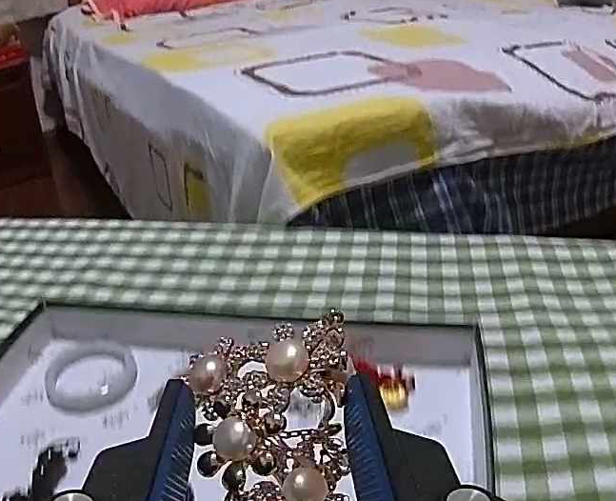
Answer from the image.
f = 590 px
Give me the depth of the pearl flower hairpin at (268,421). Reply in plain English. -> Roughly 12.3 centimeters.
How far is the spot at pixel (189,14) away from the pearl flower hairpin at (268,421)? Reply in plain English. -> Straight line: 188.2 centimeters.
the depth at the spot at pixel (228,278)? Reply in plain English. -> Approximately 53.9 centimeters.
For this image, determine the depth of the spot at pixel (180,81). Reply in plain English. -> Estimated at 85.2 centimeters.
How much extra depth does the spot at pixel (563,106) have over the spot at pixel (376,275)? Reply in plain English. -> 31.1 centimeters.
